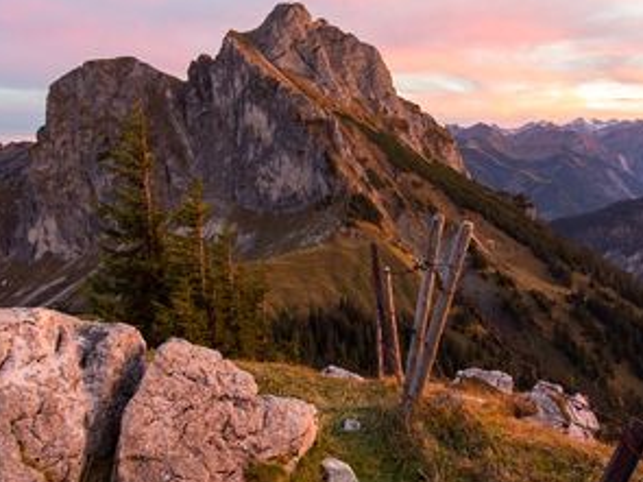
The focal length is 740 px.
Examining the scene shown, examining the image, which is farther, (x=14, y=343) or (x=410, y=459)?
(x=410, y=459)

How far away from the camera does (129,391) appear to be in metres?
15.7

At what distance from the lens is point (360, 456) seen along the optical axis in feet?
60.5

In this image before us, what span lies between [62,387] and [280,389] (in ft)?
31.9

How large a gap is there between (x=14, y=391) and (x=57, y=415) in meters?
0.92

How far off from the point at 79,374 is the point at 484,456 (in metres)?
9.49

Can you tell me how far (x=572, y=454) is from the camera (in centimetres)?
1761

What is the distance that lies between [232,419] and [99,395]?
2.85m

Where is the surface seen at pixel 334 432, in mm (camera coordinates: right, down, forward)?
(340, 5245, 19925)

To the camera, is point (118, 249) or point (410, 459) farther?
point (118, 249)

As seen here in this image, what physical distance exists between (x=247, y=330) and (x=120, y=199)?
12.1 m

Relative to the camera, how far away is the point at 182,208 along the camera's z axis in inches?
1608

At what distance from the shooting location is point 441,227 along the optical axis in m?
21.1

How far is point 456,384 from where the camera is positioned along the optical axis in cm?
2926

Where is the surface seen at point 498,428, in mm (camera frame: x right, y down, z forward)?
(4624, 4964, 19345)

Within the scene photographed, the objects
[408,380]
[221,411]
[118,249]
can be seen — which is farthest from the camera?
[118,249]

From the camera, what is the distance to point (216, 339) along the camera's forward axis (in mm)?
43227

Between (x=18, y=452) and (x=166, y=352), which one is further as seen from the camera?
(x=166, y=352)

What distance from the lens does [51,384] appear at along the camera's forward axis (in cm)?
1422

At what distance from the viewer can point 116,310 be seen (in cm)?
3984

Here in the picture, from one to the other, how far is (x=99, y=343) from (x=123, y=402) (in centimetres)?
139

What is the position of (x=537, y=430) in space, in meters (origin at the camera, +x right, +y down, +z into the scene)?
(5.96, 5.29, 20.40)

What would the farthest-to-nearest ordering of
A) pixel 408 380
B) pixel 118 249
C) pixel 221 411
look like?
pixel 118 249
pixel 408 380
pixel 221 411
